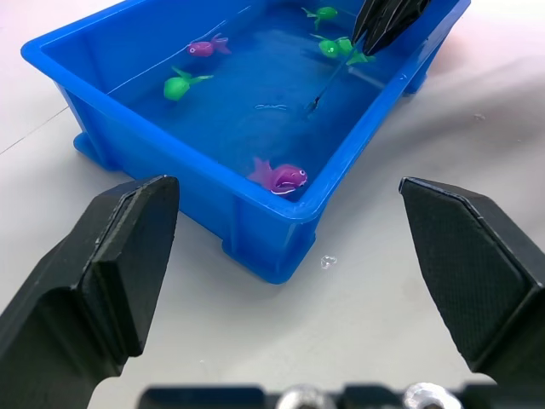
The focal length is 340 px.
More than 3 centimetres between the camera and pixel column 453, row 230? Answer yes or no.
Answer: yes
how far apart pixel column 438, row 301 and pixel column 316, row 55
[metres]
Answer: Best guess: 0.281 metres.
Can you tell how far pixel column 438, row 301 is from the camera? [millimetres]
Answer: Maybe 81 millimetres.
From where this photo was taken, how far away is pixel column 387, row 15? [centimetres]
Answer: 21.8 centimetres.
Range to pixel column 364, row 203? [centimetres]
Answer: That's 24.0 centimetres.
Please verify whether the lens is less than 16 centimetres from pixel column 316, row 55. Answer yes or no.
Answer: no
